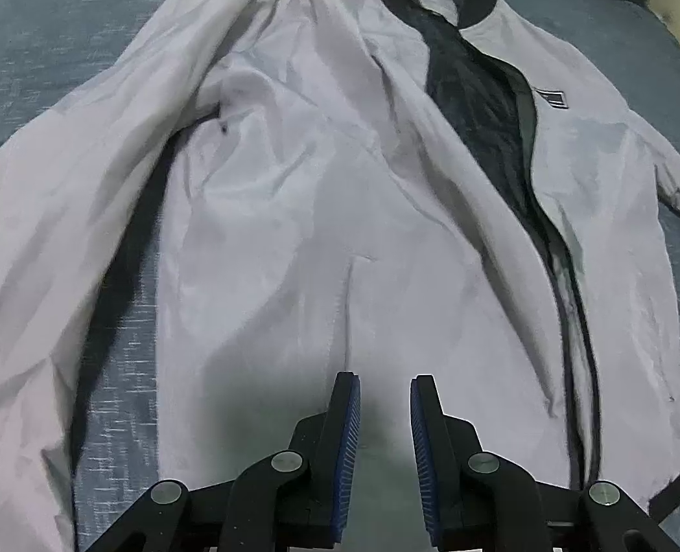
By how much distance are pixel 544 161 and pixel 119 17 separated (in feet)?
1.314

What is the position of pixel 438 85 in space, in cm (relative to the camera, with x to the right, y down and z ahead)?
(7.8, -15.8, 29.6)

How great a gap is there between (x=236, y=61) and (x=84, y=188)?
0.127 m

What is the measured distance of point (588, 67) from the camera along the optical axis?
1.285ft

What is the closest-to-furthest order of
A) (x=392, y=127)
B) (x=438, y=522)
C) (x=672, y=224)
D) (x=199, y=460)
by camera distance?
(x=438, y=522) → (x=199, y=460) → (x=392, y=127) → (x=672, y=224)

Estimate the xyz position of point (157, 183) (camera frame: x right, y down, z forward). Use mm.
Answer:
(-112, -55, 220)

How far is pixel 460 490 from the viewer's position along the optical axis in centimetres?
6.9

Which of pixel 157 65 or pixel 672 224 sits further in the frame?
pixel 672 224

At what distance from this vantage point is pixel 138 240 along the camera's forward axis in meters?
0.206

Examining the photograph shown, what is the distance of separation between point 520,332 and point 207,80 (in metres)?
0.243

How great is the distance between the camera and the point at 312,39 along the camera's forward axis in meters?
0.268

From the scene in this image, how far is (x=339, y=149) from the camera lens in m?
0.211

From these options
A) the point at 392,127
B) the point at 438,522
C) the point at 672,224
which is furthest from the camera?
the point at 672,224

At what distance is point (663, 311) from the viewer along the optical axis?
10.78 inches

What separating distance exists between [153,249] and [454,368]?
0.584 feet

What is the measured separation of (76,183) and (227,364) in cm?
11.2

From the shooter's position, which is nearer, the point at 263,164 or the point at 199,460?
the point at 199,460

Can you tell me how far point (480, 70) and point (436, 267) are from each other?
22.6cm

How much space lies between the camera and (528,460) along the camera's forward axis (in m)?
0.191

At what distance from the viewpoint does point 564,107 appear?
0.331 meters

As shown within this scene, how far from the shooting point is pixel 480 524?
0.060 meters

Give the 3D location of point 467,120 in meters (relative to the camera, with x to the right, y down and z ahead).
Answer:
(0.098, -0.123, 0.286)
